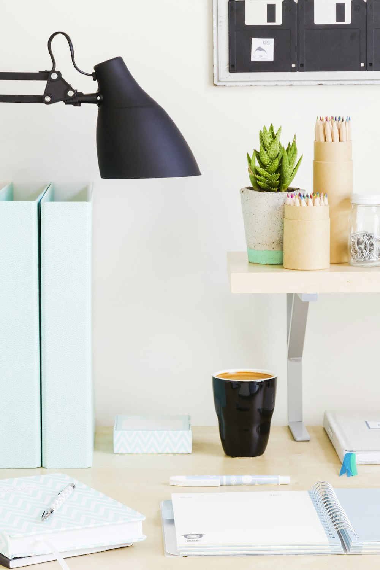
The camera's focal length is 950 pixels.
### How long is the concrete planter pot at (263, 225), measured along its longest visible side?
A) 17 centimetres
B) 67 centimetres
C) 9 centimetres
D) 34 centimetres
C) 9 centimetres

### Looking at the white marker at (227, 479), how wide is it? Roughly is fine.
1 centimetre

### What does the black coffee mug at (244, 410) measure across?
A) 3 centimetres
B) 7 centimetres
B) 7 centimetres

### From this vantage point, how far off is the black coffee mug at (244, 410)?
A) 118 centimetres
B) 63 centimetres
A) 118 centimetres

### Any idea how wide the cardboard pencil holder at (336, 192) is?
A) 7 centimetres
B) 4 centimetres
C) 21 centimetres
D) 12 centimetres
B) 4 centimetres

